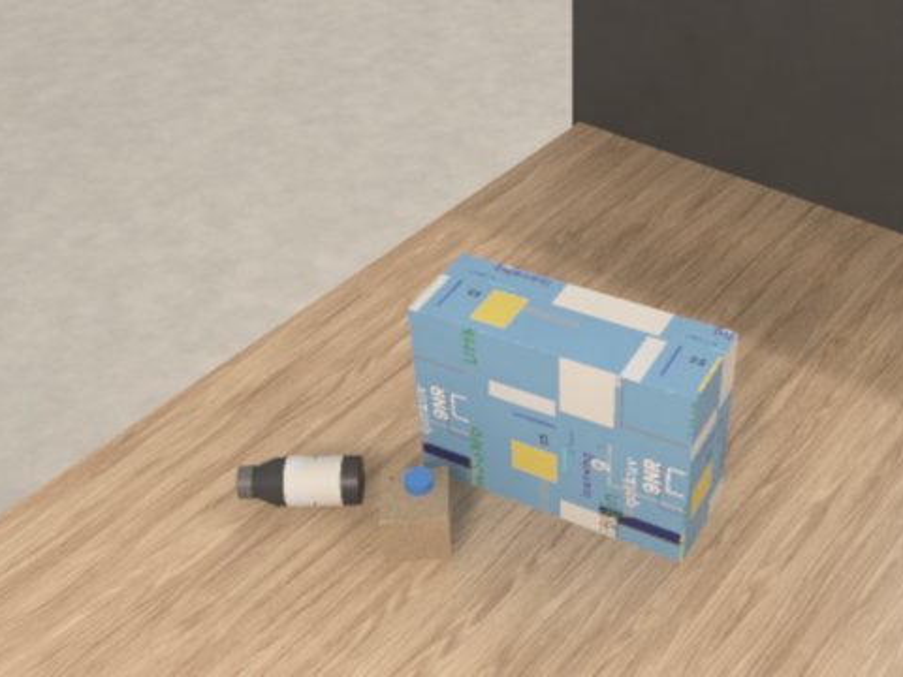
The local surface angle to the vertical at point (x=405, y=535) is 0 degrees.
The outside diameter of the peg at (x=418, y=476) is 1.0 inches.
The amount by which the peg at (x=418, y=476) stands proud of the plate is 0.4 inches.
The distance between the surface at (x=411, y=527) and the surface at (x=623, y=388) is 8.5 inches.
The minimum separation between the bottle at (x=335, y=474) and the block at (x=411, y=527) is 0.9 inches.
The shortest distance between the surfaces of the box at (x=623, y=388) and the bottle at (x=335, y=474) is 2.1 inches.
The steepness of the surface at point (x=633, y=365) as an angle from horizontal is 0 degrees.
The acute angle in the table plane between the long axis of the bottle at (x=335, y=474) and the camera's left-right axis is 3 degrees.
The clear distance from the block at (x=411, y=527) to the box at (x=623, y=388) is 1.2 inches.
